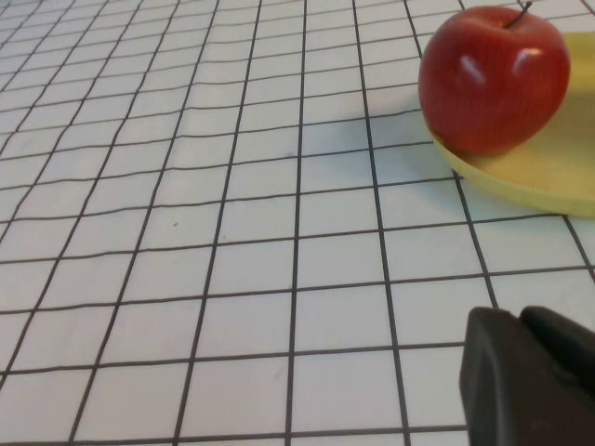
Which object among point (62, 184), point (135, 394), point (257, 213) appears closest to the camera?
point (135, 394)

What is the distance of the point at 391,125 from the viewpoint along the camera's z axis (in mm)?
387

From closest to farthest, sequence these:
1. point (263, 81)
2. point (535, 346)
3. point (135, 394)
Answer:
1. point (535, 346)
2. point (135, 394)
3. point (263, 81)

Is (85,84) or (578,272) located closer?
(578,272)

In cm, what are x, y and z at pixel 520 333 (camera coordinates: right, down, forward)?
(4.0, 1.8, 9.9)

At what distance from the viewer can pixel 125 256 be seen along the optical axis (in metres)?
0.334

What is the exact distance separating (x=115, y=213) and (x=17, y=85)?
0.856 ft

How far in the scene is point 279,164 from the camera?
37.5cm

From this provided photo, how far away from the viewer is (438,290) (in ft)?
0.905

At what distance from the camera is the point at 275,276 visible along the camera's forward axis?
0.988 feet

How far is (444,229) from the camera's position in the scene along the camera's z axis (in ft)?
1.001

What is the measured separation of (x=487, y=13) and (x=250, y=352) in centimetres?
22.5

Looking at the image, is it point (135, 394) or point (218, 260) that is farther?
point (218, 260)

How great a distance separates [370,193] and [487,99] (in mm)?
83

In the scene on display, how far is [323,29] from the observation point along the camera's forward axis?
51.7cm

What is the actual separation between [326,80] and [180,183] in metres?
0.152

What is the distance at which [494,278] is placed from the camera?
276mm

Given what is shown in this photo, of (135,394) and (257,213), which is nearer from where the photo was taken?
(135,394)

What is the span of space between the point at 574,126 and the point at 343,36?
0.740 ft

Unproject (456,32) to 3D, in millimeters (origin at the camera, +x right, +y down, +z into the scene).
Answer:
(87, -106, 304)

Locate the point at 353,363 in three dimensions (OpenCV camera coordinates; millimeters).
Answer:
(27, 60, 253)

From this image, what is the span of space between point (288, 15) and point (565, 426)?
1.760 feet

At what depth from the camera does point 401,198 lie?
0.330 metres
